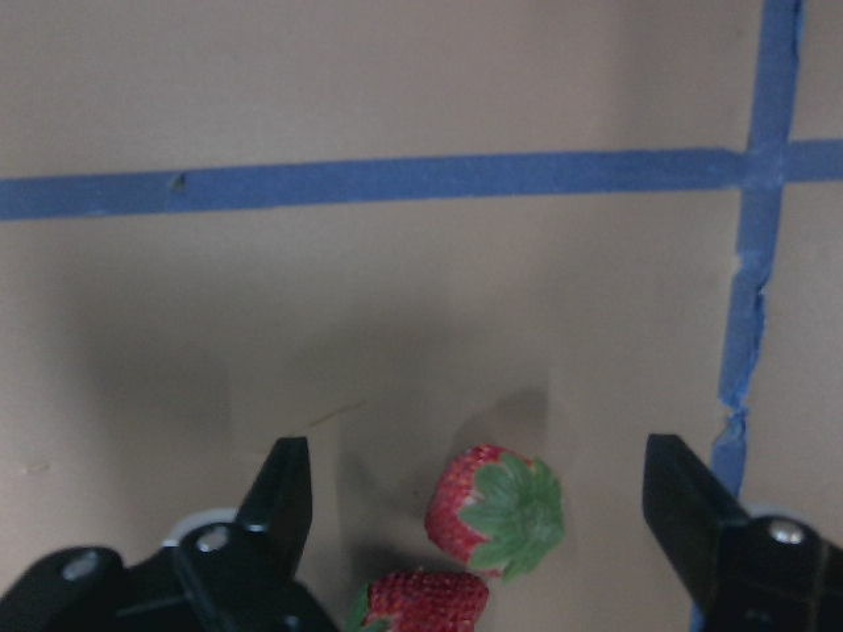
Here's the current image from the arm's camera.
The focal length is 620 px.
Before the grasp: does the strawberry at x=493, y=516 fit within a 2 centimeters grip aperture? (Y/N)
N.

